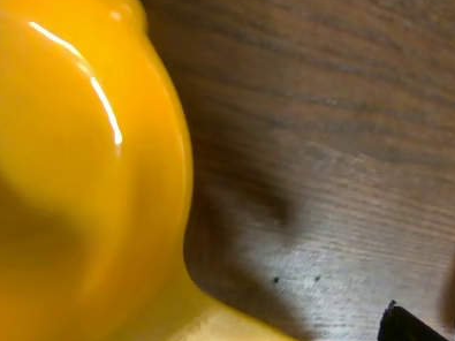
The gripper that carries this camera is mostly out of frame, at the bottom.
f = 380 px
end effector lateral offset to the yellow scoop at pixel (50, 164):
Left 1.6 in
